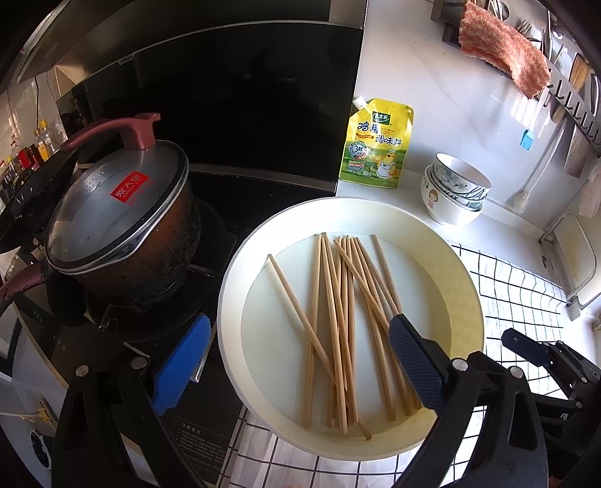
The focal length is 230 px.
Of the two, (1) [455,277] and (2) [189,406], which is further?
(1) [455,277]

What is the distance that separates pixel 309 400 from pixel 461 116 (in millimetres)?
517

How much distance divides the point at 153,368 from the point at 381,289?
0.264 meters

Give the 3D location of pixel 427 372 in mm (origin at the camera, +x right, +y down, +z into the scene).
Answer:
(49, 46, 70)

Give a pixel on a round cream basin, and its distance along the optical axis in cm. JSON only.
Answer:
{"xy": [465, 285], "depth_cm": 23.3}

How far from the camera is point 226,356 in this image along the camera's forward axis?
0.165 meters

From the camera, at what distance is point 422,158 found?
0.398m

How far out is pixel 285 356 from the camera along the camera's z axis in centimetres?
22.2

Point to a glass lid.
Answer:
(116, 225)

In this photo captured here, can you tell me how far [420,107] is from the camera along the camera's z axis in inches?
12.65

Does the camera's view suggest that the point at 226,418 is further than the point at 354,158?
No

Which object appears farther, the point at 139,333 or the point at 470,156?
the point at 470,156

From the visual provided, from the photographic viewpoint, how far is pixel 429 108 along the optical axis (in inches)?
12.43

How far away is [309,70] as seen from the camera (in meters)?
0.258

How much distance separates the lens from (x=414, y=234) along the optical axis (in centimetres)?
28.7

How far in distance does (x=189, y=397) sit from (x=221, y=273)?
152 mm

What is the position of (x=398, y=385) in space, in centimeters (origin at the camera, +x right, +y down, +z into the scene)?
(10.8, 14.7, 20.6)

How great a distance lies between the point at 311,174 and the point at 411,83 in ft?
0.870

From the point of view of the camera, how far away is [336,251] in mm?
303

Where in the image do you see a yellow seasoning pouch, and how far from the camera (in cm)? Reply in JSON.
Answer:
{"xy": [375, 146], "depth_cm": 39.0}
